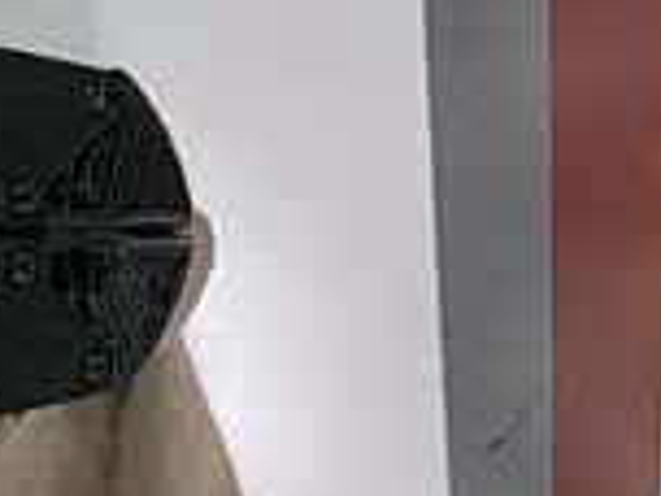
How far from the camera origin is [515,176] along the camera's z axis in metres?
2.193

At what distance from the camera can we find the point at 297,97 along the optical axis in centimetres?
48.6

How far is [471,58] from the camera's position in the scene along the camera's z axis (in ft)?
6.474

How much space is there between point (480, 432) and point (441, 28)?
992mm

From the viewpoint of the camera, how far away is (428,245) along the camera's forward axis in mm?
594

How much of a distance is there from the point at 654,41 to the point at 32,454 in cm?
262.1

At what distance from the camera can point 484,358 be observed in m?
2.228

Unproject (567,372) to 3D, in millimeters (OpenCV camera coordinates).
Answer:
(672, 351, 2594)

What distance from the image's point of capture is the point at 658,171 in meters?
2.864

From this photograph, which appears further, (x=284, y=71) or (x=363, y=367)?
(x=363, y=367)

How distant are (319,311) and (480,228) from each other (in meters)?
1.621

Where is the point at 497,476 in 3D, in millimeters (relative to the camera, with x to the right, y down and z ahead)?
(434, 585, 2388)

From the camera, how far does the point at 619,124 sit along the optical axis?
2.574 m

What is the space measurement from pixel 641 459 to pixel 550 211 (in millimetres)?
1314

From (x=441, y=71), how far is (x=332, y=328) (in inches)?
56.17

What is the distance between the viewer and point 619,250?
8.950 ft

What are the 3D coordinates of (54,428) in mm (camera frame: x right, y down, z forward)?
(-101, 68, 383)

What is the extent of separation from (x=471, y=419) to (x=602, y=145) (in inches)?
33.54

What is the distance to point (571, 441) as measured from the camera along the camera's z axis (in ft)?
8.911
